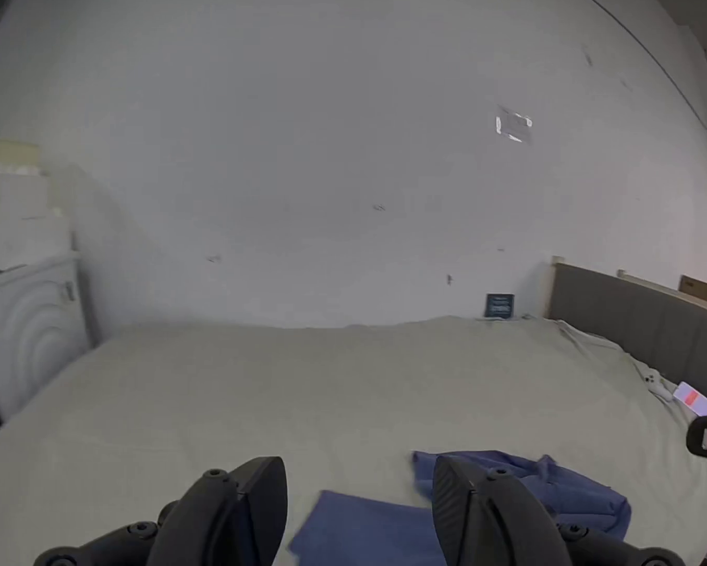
Where along the depth axis is the cream-sheeted bed @ (291, 393), counting from the camera? Roughly is fine.
About 0.62 metres
Nearer to camera: the point at (501, 226), or the point at (549, 422)?
The point at (549, 422)
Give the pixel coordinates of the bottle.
No bottle in this image
How much distance separates the camera from the point at (232, 499)? Roughly is fine.
About 0.06 metres
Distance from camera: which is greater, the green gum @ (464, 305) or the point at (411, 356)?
No green gum in this image
